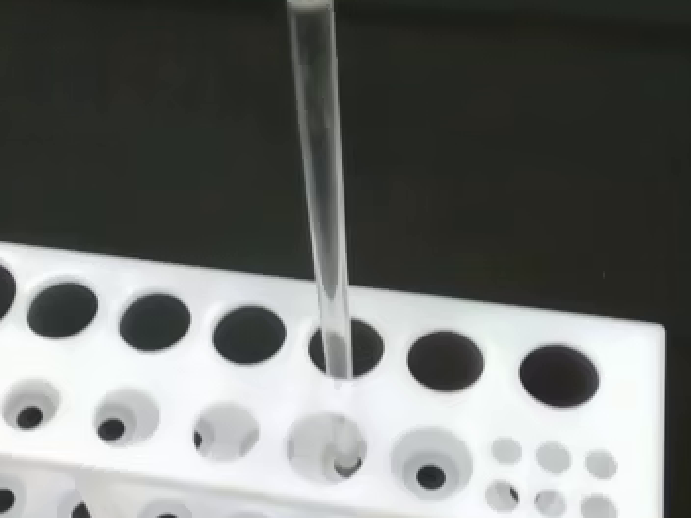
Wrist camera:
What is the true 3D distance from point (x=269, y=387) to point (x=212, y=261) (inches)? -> 5 in.
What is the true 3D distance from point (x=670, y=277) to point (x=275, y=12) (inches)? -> 8 in.
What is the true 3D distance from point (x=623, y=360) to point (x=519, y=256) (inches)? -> 5 in.
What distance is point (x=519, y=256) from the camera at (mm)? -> 468 mm.
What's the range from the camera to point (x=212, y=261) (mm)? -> 466 mm.
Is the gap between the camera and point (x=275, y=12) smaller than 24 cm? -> No.
